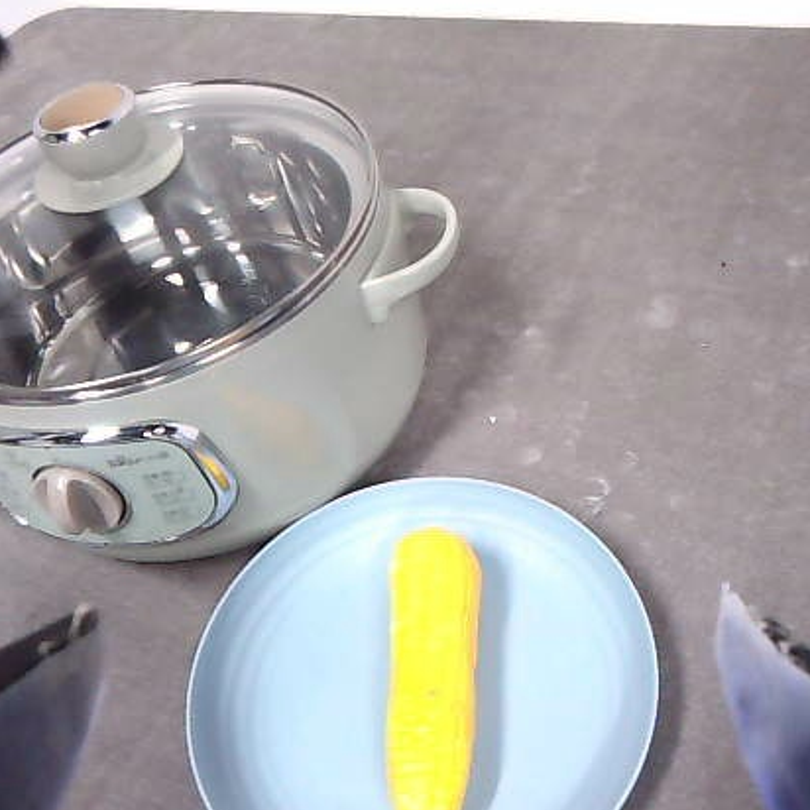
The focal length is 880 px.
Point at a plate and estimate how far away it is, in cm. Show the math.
Pixel: (561, 681)
Edges: (186, 717), (658, 670)
Apparent size = √((658 - 186)² + (717 - 670)²) = 474 px
True size ≈ 19.8 cm
Depth = focal length × true size / apparent size = 880 × 19.8 / 474 = 36.8 cm
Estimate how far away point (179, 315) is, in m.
0.533
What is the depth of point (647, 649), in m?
0.365
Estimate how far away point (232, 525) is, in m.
0.415
